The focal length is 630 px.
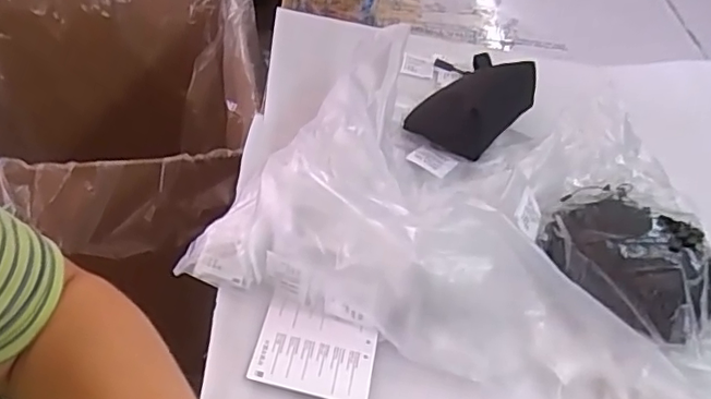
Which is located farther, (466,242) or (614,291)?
(614,291)

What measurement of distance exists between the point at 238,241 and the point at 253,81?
554 millimetres

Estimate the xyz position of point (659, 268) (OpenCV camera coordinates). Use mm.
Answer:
(234, 53, 519)

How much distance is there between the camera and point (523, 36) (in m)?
0.92

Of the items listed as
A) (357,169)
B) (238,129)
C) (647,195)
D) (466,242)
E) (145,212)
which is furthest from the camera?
(238,129)

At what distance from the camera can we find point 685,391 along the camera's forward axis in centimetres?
48.9

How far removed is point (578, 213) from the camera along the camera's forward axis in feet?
1.88

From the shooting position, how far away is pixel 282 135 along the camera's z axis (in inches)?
25.22

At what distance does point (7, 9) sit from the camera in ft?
3.53

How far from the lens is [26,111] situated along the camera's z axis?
3.903ft

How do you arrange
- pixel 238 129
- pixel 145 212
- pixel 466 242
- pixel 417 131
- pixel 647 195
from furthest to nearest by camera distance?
pixel 238 129
pixel 145 212
pixel 417 131
pixel 647 195
pixel 466 242

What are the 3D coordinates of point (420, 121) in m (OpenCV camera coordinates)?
(0.065, -0.080, 0.649)

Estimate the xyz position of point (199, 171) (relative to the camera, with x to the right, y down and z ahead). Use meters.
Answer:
(-0.218, -0.039, 0.853)

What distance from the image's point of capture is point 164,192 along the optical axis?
856 millimetres

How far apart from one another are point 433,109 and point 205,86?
0.68 metres

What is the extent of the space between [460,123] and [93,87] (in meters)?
0.86

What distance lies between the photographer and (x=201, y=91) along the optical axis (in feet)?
3.94

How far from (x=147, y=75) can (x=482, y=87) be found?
2.496 ft

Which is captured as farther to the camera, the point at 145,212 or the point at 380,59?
the point at 145,212

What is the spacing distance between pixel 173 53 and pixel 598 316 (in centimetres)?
94.5

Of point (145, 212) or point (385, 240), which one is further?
point (145, 212)

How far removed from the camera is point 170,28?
115.9cm

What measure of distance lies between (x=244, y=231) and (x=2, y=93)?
0.91 metres
